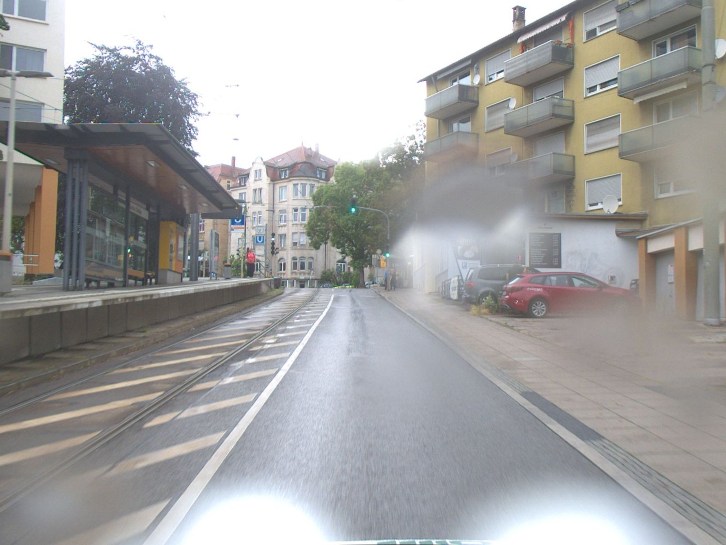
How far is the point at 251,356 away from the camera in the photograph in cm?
1234

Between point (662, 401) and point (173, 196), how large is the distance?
19.3 metres

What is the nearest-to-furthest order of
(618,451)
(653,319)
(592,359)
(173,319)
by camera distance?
(618,451)
(592,359)
(173,319)
(653,319)

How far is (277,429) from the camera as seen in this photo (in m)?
6.93

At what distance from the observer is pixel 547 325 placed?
1905 centimetres

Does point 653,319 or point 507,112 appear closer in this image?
point 653,319

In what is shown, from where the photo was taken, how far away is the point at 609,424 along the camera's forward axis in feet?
23.3

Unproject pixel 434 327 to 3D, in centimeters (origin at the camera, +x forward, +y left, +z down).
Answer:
(1926, -189, 138)

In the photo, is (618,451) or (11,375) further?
(11,375)

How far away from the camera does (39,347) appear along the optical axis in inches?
462

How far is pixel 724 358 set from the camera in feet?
38.8

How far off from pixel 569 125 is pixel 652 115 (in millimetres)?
5319

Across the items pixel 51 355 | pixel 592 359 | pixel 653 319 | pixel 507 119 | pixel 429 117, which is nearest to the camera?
pixel 51 355

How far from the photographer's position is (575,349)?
13.8 meters

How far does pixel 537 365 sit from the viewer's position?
458 inches

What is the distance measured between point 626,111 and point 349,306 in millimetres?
16414

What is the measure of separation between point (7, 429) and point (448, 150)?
3988 cm

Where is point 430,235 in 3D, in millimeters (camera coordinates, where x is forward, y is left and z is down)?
(47557, -4435, -2299)

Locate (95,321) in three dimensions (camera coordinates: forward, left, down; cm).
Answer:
(1428, 511, 89)

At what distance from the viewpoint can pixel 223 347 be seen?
14.0 meters

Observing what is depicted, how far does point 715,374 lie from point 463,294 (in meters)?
22.4

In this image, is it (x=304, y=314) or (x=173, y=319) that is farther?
(x=304, y=314)

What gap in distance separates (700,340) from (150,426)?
13010 millimetres
